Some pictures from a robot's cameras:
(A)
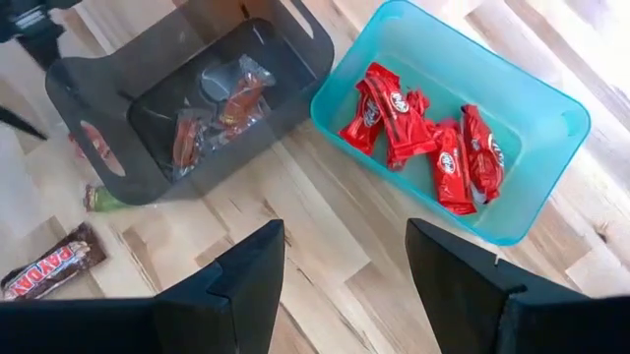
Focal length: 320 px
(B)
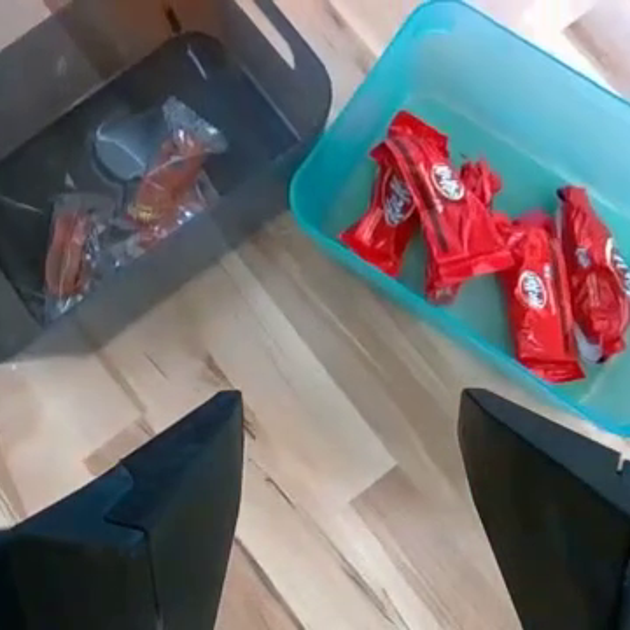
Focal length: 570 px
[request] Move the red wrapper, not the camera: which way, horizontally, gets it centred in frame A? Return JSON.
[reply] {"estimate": "left"}
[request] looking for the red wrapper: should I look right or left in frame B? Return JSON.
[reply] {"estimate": "right"}
